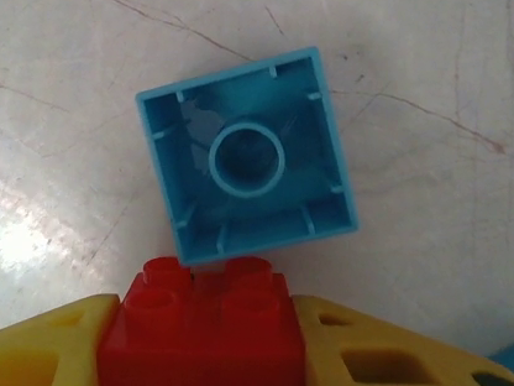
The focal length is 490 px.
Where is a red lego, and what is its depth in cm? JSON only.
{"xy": [202, 353], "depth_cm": 7.3}
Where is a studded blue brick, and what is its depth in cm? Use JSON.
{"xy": [262, 167], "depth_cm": 9.2}
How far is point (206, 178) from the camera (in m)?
0.10
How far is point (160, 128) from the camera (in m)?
0.09
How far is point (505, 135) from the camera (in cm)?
9.8
